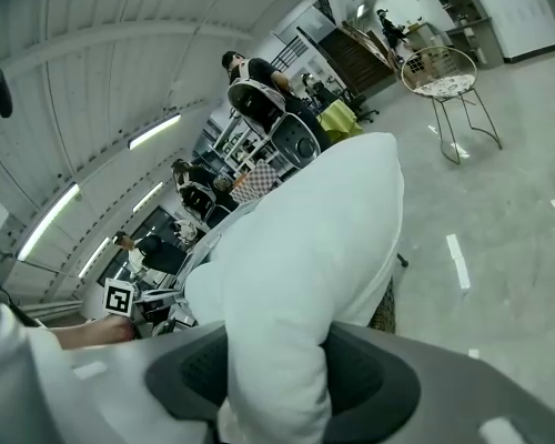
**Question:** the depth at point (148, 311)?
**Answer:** 30.3 cm.

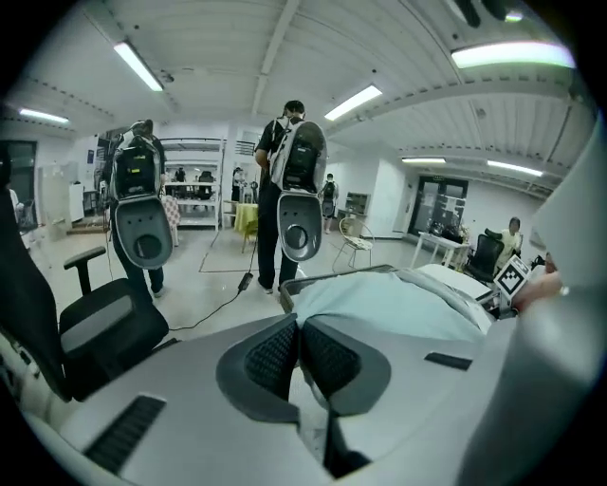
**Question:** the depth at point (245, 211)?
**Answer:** 182.4 cm.

